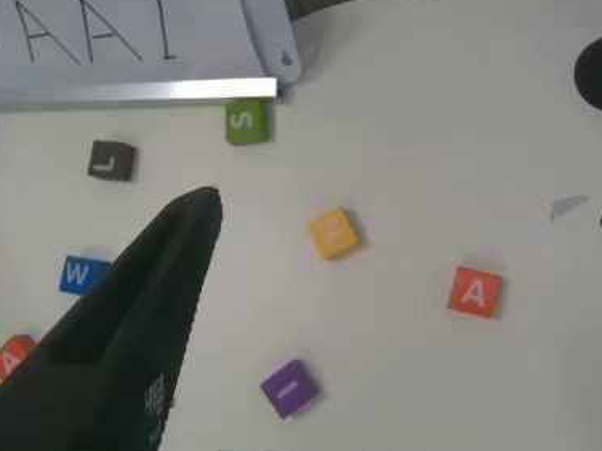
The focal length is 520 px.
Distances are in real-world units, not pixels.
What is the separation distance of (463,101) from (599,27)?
11.3cm

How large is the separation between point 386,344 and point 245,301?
113mm

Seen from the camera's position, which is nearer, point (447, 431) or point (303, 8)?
point (447, 431)

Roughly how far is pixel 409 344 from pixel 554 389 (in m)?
0.103

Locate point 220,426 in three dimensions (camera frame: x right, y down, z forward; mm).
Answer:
(-59, 150, 397)

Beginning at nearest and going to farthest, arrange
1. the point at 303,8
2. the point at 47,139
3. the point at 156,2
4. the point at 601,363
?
the point at 601,363, the point at 156,2, the point at 303,8, the point at 47,139

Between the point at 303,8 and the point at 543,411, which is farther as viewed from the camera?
the point at 303,8

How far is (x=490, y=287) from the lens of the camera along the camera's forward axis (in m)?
0.338

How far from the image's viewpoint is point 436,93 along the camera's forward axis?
386mm

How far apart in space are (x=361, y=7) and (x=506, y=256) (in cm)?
22.8

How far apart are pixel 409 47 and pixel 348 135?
0.274 feet

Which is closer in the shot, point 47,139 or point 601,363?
point 601,363

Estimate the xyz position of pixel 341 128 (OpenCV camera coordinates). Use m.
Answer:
(0.033, -0.075, 0.404)

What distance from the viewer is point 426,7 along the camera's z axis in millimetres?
398

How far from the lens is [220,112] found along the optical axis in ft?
1.436

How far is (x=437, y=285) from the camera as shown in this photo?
364 millimetres

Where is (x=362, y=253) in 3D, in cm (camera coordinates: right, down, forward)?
(4.7, 2.1, 38.4)

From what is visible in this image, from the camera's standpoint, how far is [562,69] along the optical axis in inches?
14.17

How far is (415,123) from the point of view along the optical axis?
38.7 cm

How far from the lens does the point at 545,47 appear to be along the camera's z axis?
36.6 centimetres

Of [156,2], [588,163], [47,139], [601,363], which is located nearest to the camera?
[601,363]

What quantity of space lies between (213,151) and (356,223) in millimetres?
133

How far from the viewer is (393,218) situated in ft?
1.252
